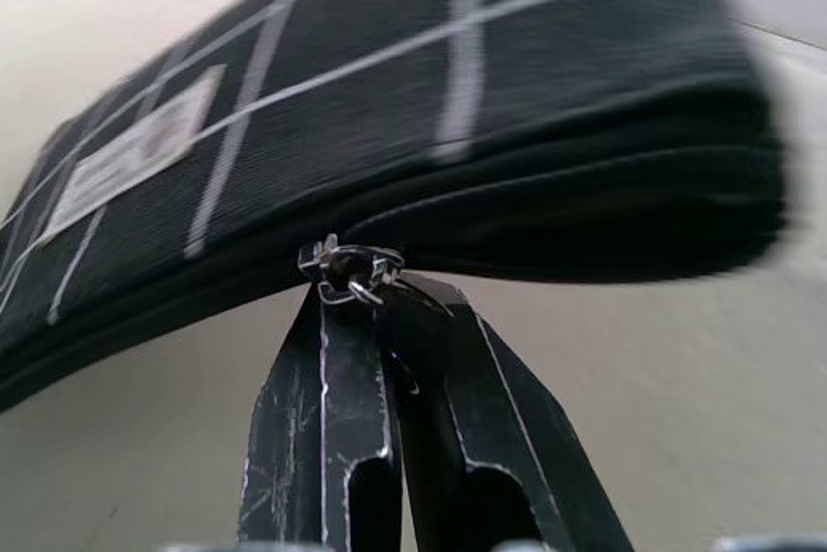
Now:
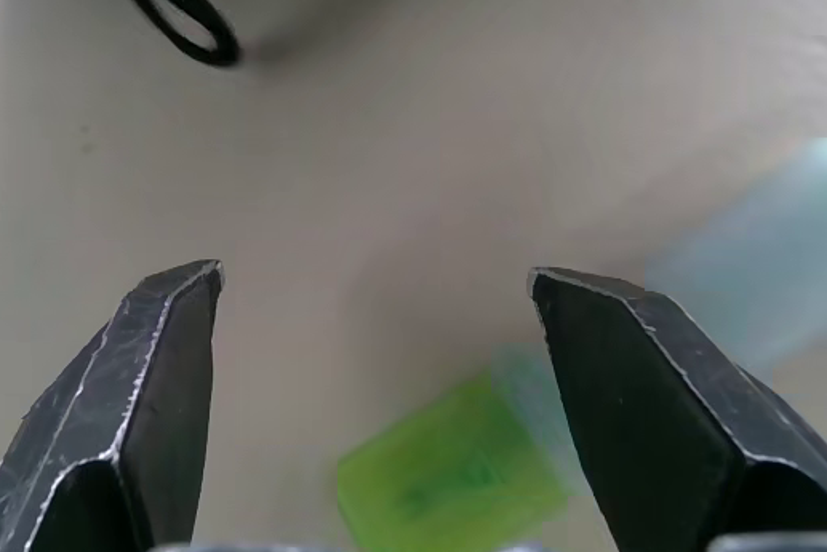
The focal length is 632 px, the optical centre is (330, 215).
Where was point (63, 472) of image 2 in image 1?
on the gripper
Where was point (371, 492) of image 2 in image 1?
out of view
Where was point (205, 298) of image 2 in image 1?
on the gripper
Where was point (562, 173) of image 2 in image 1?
out of view
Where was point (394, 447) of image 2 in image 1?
out of view
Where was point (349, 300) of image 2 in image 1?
out of view
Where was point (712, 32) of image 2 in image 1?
out of view
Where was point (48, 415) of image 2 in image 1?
on the gripper
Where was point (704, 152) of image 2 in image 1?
out of view
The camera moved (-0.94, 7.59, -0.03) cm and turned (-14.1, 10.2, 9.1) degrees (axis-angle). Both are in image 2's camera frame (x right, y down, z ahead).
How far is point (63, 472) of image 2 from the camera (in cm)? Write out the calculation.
Match in image 1: it moves with the camera, so can't triangulate
Estimated depth: about 5.6 cm
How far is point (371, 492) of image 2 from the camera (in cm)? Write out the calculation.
Match in image 1: out of view, so can't triangulate
Estimated depth: about 11.4 cm
